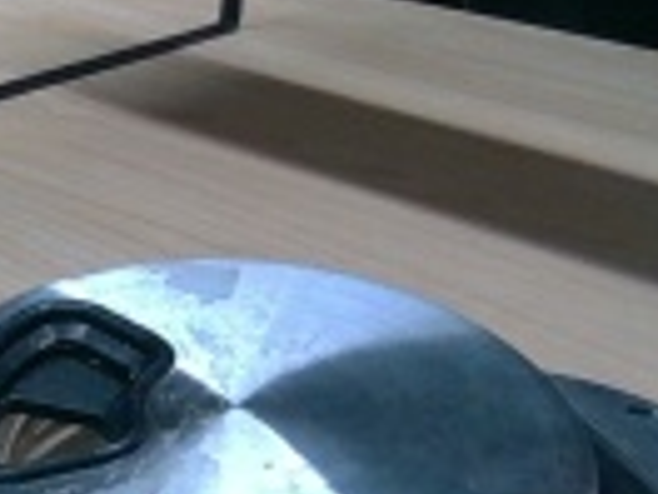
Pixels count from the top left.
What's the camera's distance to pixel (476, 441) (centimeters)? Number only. 8.6
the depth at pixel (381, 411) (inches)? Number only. 3.4
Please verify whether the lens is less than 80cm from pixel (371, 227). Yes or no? yes
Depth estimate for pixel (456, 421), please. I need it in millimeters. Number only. 87
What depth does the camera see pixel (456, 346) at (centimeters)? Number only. 9.6
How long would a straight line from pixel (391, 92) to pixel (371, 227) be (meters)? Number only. 0.145
